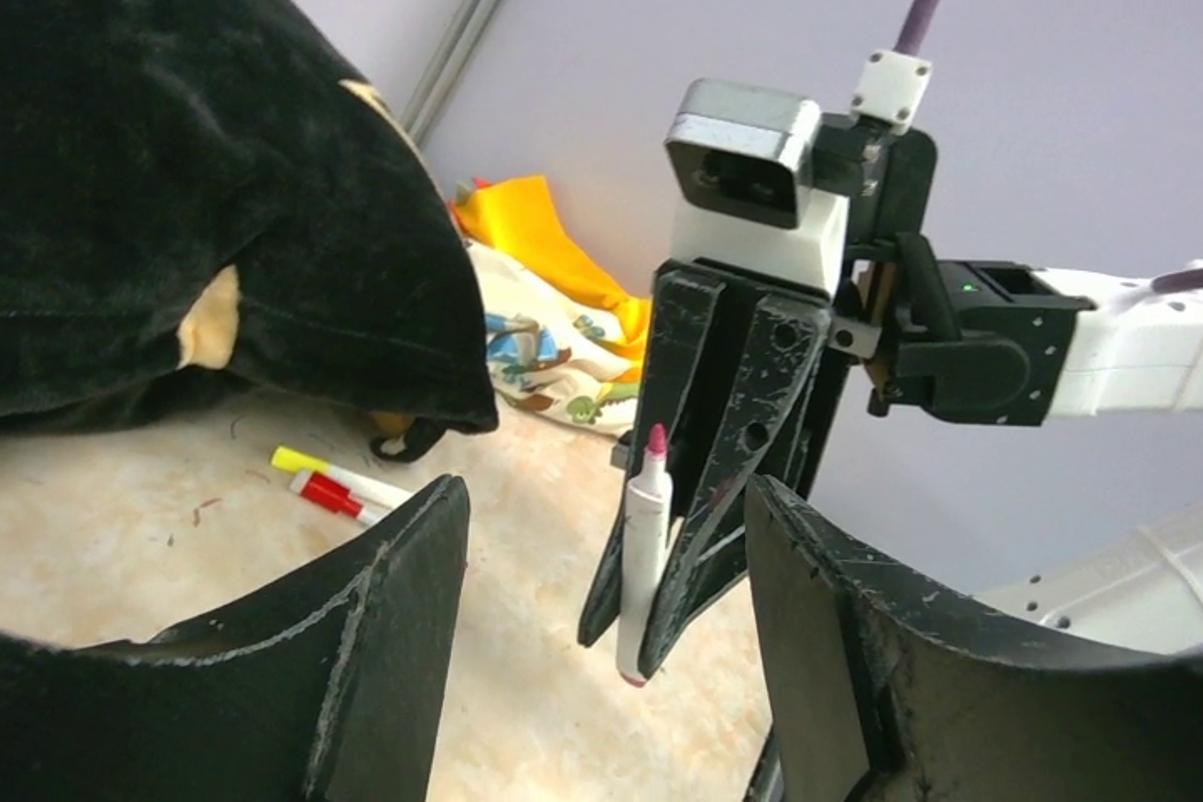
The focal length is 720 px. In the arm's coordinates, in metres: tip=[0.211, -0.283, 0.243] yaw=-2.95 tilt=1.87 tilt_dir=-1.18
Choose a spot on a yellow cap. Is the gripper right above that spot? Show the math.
Yellow cap: pixel (289, 460)
Going straight down, the gripper lands: below the picture
Error right in the picture ≈ -0.072 m
Error up in the picture ≈ 0.218 m
Picture right, in the arm's axes = (cos(yaw), sin(yaw)) = (cos(-2.95), sin(-2.95)) = (-0.982, -0.190)
Picture up, in the arm's axes = (-sin(yaw), cos(yaw)) = (0.190, -0.982)
Move = error right × picture right + error up × picture up = -0.072 × (-0.982, -0.190) + 0.218 × (0.190, -0.982) = (0.112, -0.200) m
New position = tip + move = (0.211, -0.283) + (0.112, -0.200) = (0.323, -0.483) m
Length of the move = √(0.112² + (-0.200)²) = 0.229 m
Lined up (within 0.02 m)? 0.229 ≥ 0.02, so no
